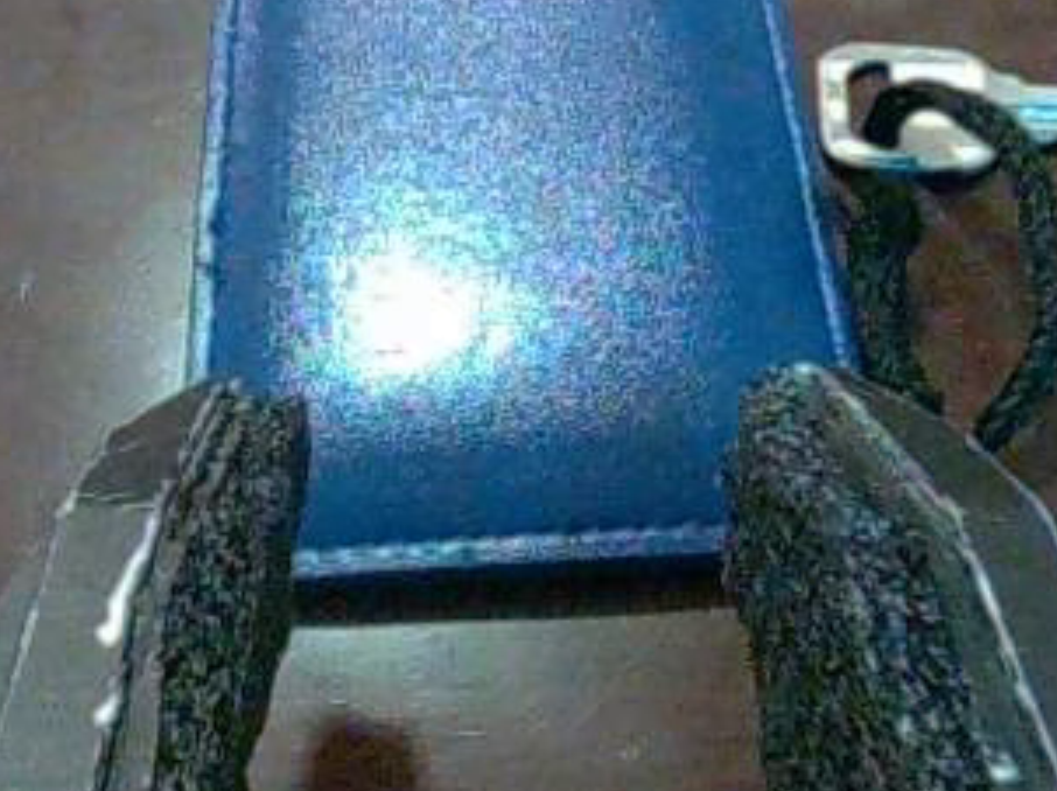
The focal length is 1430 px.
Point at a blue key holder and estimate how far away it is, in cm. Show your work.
Position in the image: (488, 190)
Edge pixels: (208, 158), (802, 119)
Apparent size = sqrt((802 - 208)^2 + (158 - 119)^2) = 595 px
True size ≈ 6.7 cm
Distance = focal length * true size / apparent size = 1430 * 6.7 / 595 = 16.1 cm
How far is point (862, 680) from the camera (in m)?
0.077
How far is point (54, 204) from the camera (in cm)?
17.2
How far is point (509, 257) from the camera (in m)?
0.153
